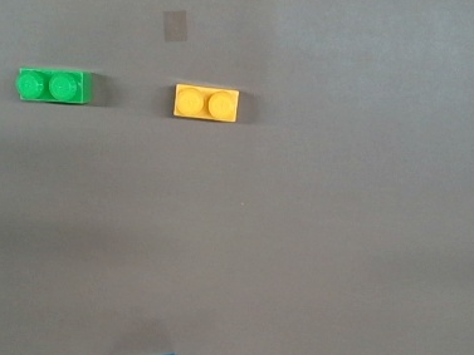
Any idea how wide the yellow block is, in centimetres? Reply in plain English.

Best guess: 3.1 cm.

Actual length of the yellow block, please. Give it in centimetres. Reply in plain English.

Approximately 6.1 cm.

